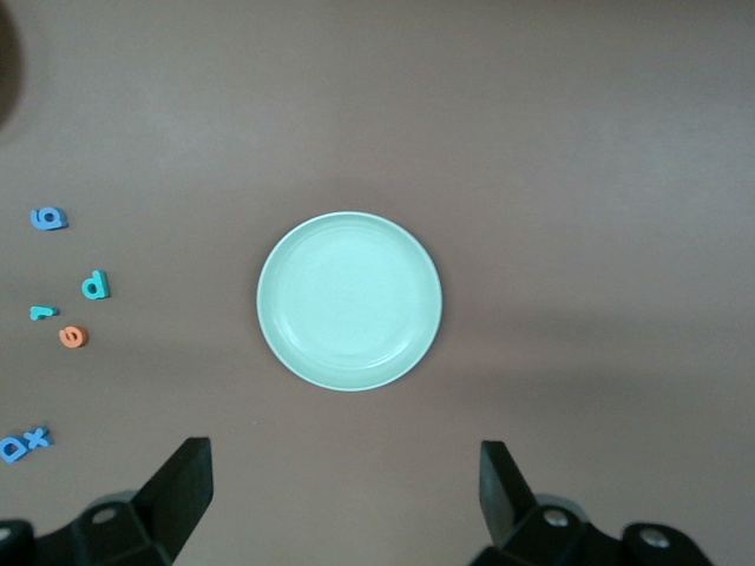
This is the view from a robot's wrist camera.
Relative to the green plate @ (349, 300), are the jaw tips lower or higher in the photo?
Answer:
lower
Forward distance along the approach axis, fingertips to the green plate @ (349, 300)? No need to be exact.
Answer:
approx. 35 cm
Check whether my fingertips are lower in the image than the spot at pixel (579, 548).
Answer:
nope
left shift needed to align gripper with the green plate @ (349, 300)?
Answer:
yep
